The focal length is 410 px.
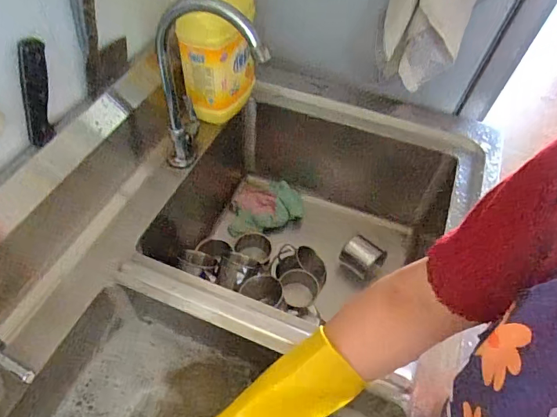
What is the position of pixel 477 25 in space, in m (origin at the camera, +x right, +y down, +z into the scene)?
(0.332, -0.308, 0.707)

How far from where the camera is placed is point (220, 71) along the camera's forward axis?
2.348 ft

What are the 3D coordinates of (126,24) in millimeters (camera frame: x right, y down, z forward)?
(-247, -300, 666)

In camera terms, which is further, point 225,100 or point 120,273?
point 225,100

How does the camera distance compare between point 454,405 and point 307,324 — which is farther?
point 307,324

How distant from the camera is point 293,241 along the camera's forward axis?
0.91 meters

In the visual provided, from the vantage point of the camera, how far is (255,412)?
1.402 ft

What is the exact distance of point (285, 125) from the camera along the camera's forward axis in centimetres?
90.8

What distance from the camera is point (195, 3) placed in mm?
517

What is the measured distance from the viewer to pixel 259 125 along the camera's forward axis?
94.3 centimetres

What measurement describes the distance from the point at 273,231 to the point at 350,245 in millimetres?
178

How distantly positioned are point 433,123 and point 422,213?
19.9cm

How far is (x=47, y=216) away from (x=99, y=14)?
35.1cm

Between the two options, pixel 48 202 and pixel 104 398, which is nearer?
pixel 104 398

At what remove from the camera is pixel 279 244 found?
0.90 m

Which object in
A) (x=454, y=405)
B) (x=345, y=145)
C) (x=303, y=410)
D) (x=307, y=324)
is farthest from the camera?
(x=345, y=145)

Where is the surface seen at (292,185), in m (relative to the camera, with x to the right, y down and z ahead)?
(0.033, -0.058, 1.029)

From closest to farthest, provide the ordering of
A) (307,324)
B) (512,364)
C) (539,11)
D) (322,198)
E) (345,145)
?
(512,364)
(307,324)
(539,11)
(345,145)
(322,198)

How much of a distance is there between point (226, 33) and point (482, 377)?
599 mm

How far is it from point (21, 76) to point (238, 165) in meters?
0.59

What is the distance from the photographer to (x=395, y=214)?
0.94m

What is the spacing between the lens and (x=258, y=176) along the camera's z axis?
1.04 m

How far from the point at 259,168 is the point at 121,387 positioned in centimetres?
60.5
